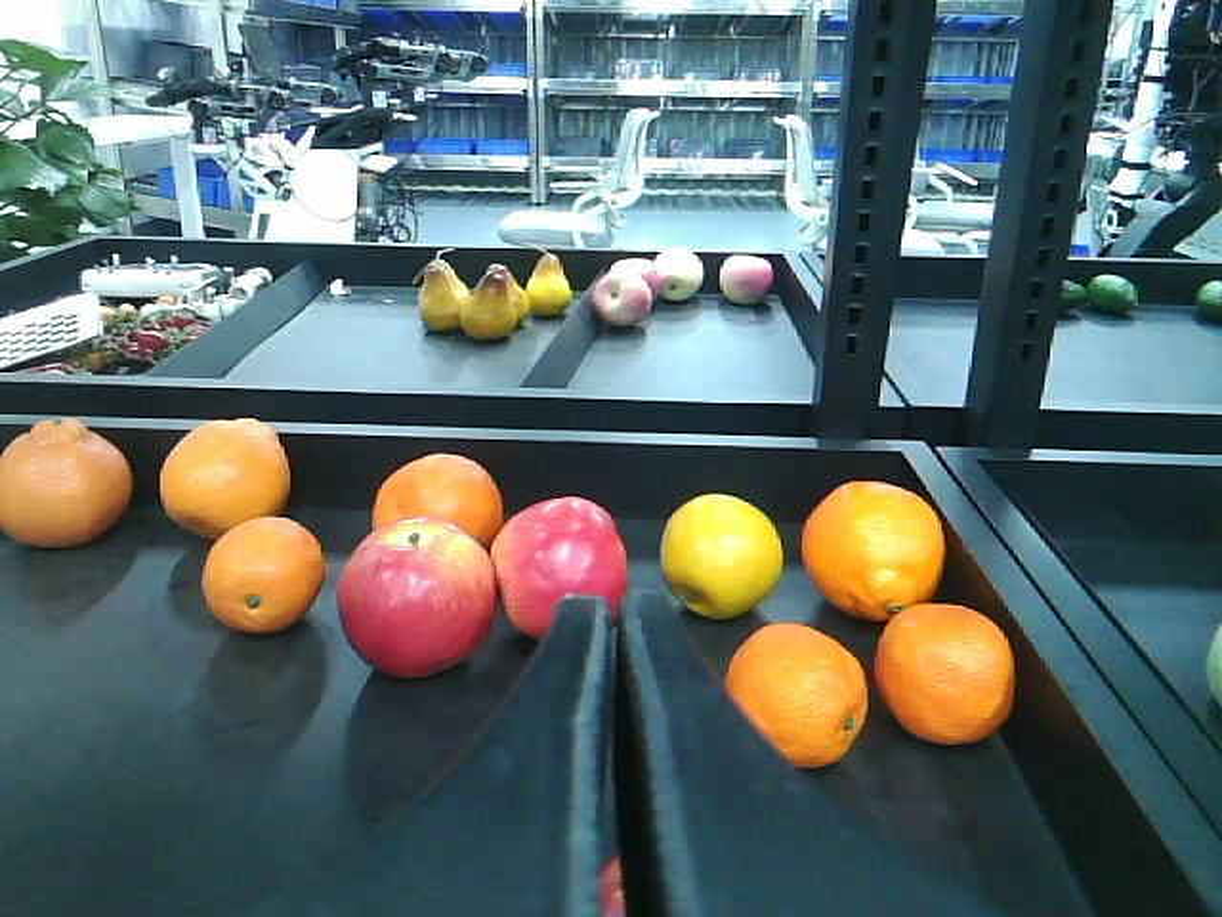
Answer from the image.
Q: How broad is the apple at pixel (417,583)?
A: roughly 0.091 meters
Q: Give me the depth of the apple at pixel (417,583).
A: roughly 0.549 meters
